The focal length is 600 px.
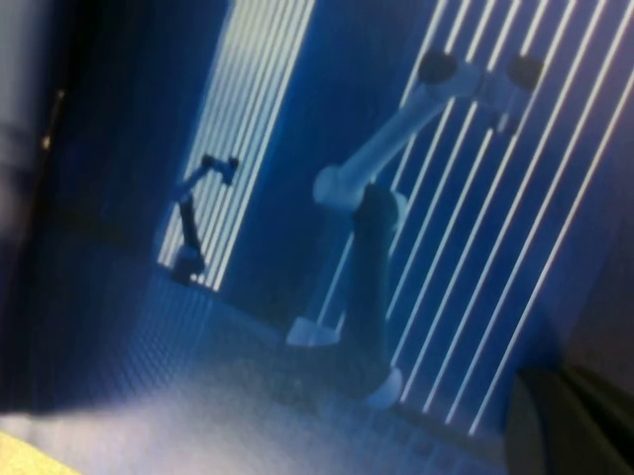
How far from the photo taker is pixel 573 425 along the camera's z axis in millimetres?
92

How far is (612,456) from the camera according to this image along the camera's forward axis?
0.274 ft

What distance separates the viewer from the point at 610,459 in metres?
0.083

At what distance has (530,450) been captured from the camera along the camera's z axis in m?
0.103

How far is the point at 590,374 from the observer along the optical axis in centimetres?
11.3

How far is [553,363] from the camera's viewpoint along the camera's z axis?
0.122m

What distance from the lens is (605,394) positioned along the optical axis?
0.102m
